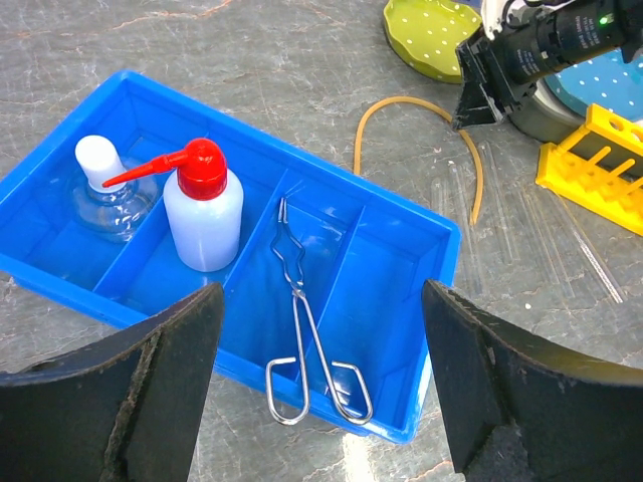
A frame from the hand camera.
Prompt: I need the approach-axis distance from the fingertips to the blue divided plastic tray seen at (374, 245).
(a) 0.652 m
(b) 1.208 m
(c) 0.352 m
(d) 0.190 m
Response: (d)

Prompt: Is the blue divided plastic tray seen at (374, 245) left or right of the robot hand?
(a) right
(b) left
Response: (a)

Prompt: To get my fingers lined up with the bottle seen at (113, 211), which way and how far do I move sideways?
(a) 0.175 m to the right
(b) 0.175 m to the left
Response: (b)

